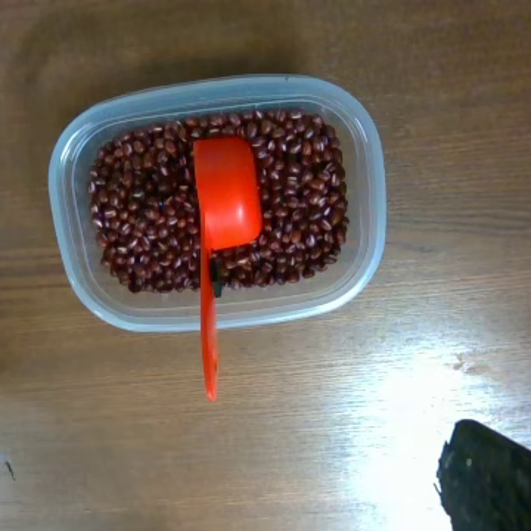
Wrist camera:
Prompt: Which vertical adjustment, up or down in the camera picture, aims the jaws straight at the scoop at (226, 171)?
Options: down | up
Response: up

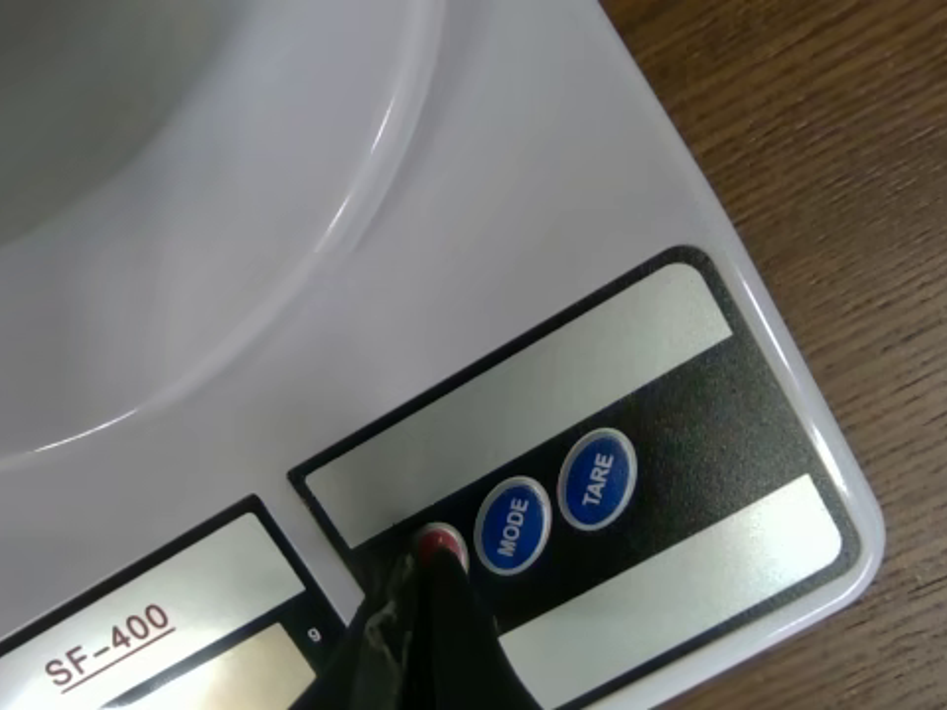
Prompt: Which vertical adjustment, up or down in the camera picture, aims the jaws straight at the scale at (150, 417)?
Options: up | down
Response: up

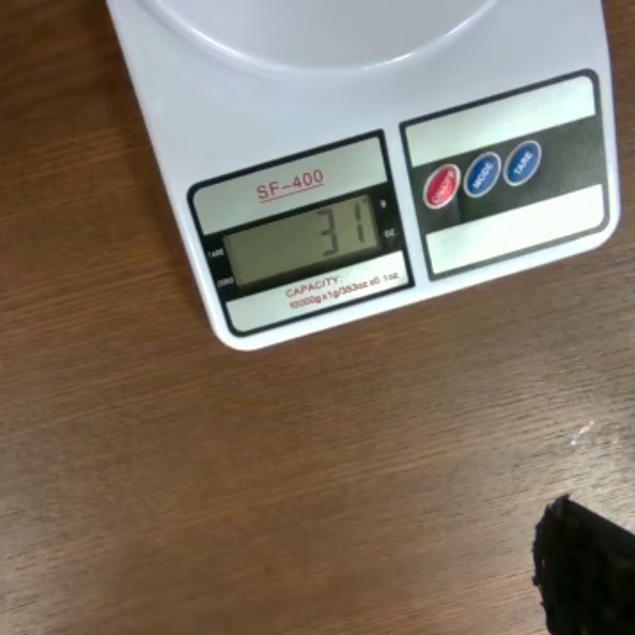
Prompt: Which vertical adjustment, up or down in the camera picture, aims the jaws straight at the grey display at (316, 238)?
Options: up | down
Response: up

